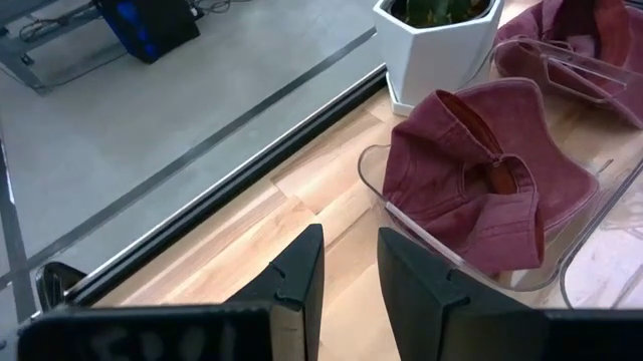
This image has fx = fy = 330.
| axial distance tip to the maroon hat at pixel column 483, row 181 (m) | 0.18 |
| lateral correction for the white planter at pixel column 434, row 56 | right |
| the white planter at pixel column 434, row 56 depth (m) | 0.35 |
| L/R of the maroon hat at pixel column 483, row 181 w.r.t. gripper | right |
